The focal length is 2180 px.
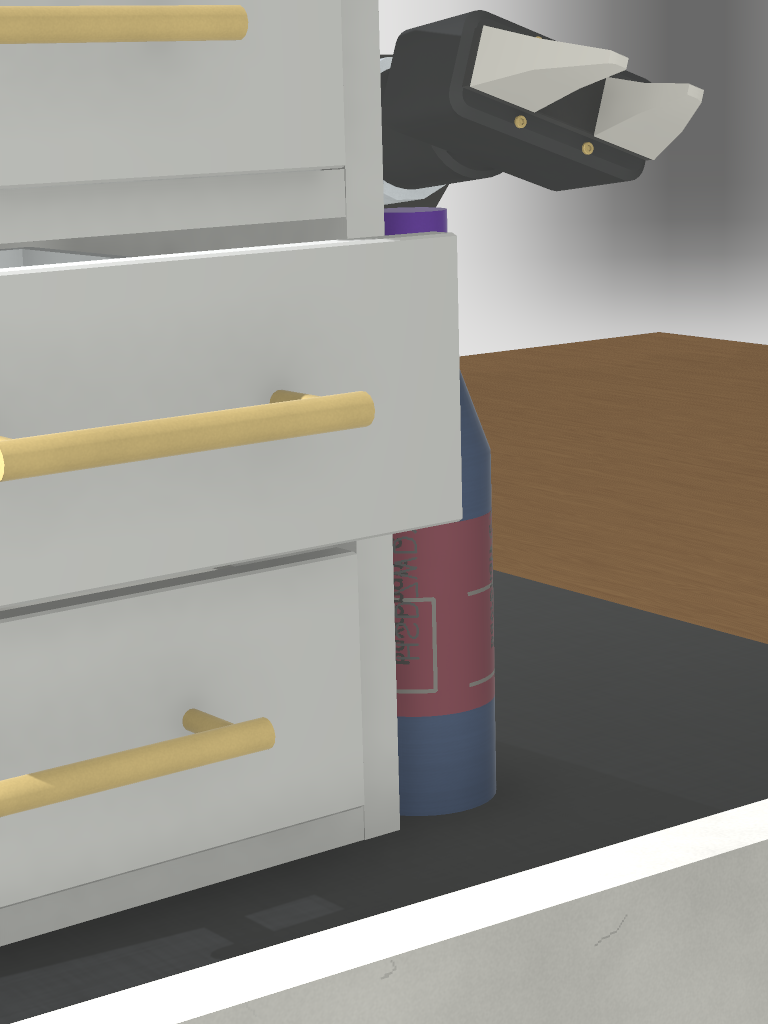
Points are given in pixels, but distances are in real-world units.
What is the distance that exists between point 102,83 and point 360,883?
292mm

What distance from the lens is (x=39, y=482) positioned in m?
0.631

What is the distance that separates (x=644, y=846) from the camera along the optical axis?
501mm

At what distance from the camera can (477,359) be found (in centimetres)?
671.5

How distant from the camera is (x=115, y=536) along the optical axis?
2.130 ft

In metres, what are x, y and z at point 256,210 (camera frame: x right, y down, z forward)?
(-0.044, -0.104, 0.750)

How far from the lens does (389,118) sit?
0.893 metres

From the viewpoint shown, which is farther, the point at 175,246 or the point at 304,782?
the point at 175,246

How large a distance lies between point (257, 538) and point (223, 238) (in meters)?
0.194

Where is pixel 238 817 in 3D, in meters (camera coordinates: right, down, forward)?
(-0.051, 0.107, 0.767)

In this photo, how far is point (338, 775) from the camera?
2.599 ft

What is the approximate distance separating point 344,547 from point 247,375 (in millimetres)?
146

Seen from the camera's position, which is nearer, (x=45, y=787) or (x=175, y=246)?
(x=45, y=787)

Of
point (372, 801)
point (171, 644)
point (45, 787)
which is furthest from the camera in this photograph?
point (372, 801)

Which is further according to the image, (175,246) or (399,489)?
(175,246)

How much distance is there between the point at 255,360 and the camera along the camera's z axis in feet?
2.203

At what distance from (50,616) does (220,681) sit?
0.240ft

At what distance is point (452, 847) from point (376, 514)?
0.161 m

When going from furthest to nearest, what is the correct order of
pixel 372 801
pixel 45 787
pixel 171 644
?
pixel 372 801
pixel 171 644
pixel 45 787

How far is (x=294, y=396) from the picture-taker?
66.9 centimetres

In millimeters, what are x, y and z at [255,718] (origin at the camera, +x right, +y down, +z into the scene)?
(-45, 72, 765)

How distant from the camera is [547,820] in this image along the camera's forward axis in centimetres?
83.5

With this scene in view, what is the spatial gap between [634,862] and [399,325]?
0.852 ft
